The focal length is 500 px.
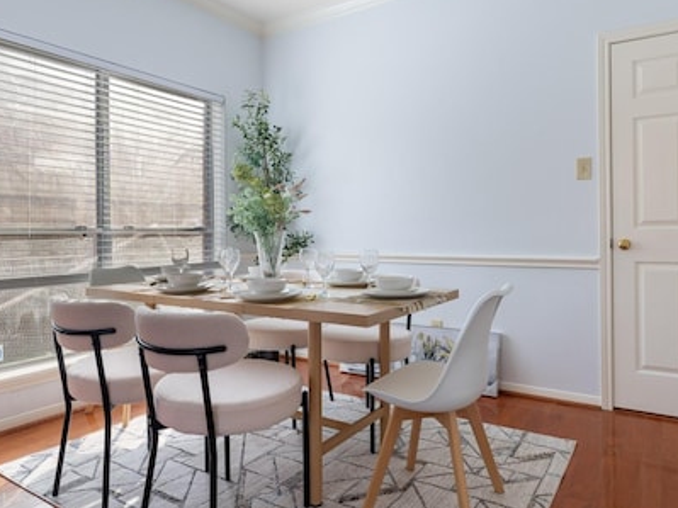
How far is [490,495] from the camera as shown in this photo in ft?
6.14

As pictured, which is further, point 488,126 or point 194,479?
point 488,126

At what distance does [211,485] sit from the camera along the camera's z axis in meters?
1.49

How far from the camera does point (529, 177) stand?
2914mm

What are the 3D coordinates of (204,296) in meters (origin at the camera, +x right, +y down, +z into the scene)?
(-0.51, 0.16, 1.94)

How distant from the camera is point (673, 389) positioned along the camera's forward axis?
8.41ft

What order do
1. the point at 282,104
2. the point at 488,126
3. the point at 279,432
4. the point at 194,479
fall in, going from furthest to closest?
1. the point at 282,104
2. the point at 488,126
3. the point at 279,432
4. the point at 194,479

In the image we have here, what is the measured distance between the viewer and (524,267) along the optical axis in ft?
9.70

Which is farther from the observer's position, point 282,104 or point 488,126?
point 282,104

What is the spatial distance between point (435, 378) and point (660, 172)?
68.9 inches

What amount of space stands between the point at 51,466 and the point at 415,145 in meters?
2.65

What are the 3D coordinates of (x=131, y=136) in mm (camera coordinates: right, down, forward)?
(-1328, -761, 3217)

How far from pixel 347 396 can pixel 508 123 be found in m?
1.93

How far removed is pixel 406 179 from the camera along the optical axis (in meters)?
3.40

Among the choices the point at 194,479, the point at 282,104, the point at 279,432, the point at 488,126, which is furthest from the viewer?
the point at 282,104

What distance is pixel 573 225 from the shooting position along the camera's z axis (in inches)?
110

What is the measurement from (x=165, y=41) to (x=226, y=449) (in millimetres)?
2648

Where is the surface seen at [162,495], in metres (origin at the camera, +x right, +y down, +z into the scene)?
(-0.66, 0.91, 1.95)

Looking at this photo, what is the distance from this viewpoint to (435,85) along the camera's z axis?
10.6 feet

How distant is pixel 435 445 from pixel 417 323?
45.7 inches

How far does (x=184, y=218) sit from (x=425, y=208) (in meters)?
1.70

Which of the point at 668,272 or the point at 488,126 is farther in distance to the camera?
the point at 488,126

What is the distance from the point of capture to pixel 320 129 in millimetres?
3810
